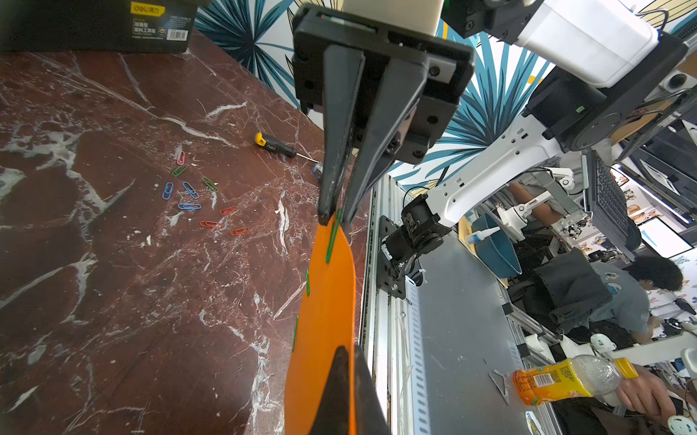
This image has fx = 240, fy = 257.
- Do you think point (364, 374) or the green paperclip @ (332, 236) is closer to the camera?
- Point (364, 374)
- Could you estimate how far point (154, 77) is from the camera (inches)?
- 16.5 in
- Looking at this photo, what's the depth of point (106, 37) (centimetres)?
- 36.9 cm
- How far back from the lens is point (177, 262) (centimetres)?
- 28.7 cm
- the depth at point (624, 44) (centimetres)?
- 25.2 cm
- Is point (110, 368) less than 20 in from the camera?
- Yep
